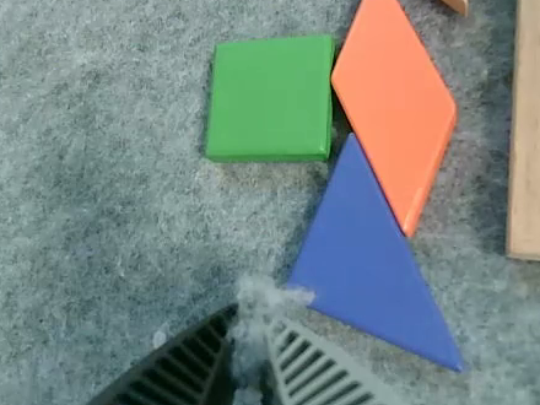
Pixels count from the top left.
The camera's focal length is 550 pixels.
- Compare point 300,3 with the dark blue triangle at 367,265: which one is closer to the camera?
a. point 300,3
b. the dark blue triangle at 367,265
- b. the dark blue triangle at 367,265
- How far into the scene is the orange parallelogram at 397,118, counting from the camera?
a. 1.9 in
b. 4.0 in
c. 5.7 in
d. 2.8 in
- c. 5.7 in
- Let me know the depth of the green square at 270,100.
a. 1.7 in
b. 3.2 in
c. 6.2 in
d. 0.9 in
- c. 6.2 in
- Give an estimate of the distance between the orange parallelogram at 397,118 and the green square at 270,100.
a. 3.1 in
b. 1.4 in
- b. 1.4 in
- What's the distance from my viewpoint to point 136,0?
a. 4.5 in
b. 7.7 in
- b. 7.7 in
